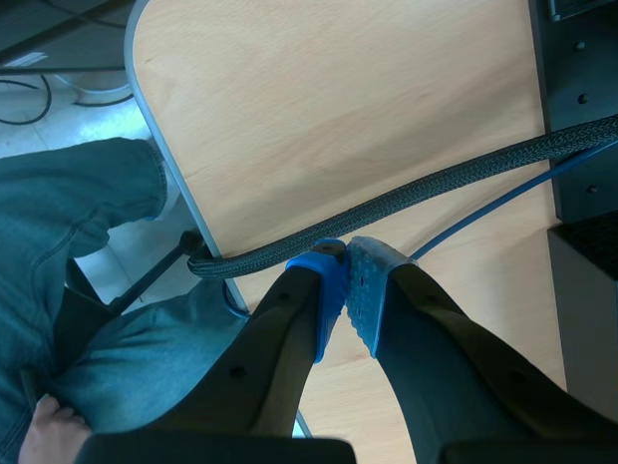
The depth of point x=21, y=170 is 62 centimetres.
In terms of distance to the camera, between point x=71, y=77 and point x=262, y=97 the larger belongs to point x=71, y=77.
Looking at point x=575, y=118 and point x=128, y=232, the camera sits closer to point x=575, y=118.
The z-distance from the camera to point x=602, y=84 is 24 centimetres.
